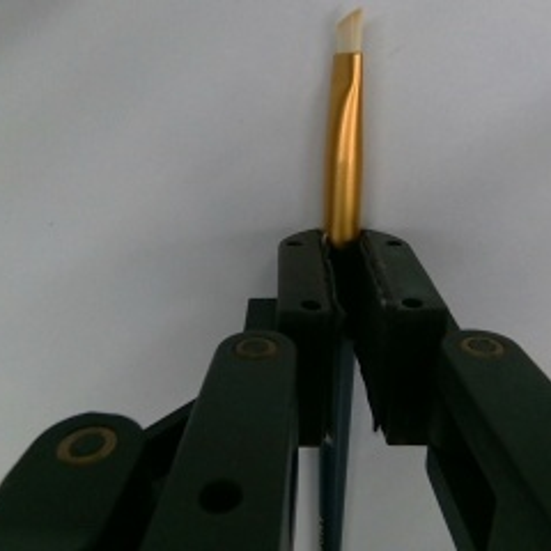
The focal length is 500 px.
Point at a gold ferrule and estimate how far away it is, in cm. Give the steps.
Location: (343, 154)
Edges: (343, 53), (343, 246)
Size in the image = 246 - 53 = 193 px
Actual size ~ 3.6 cm
Depth = focal length * actual size / size in the image = 500 * 3.6 / 193 = 9.3 cm
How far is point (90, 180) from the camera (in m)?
0.097
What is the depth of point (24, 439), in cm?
11.7
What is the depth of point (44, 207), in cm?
9.8
